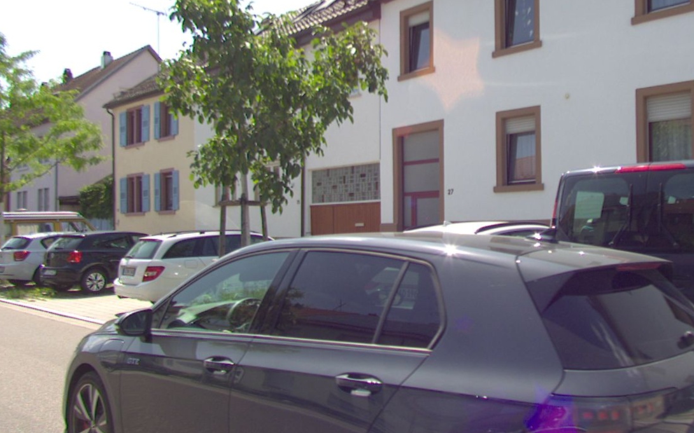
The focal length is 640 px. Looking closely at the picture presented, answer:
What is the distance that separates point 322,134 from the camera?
408 inches

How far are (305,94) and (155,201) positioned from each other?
66.0 ft

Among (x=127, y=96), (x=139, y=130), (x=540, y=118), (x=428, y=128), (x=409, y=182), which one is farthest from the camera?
(x=127, y=96)

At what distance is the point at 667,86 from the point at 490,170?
4.34 meters

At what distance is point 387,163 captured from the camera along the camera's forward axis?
17.0m

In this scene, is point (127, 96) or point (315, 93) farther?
point (127, 96)

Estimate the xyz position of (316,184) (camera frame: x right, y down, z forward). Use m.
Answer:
(-0.86, -0.93, 19.49)

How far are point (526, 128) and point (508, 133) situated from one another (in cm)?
50

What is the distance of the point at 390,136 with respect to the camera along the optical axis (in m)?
16.9

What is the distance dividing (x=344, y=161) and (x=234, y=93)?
976 centimetres

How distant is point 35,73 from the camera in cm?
1973

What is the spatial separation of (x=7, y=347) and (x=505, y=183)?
387 inches

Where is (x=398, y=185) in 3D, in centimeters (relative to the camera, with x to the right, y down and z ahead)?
(138, -79, 1673)

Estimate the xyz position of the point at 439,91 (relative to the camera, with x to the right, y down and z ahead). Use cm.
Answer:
(232, -300, 1560)

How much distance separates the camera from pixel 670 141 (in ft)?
38.4

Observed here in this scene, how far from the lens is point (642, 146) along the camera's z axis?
38.0ft

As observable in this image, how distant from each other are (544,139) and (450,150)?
8.71 ft

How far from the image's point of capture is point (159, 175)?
2743 cm

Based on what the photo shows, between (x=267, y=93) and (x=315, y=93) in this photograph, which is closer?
(x=315, y=93)

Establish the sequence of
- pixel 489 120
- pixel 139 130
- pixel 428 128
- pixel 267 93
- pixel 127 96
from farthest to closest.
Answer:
pixel 127 96 → pixel 139 130 → pixel 428 128 → pixel 489 120 → pixel 267 93

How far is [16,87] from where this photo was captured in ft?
67.0

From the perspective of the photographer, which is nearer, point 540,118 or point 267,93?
point 267,93

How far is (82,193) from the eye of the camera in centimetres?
3661
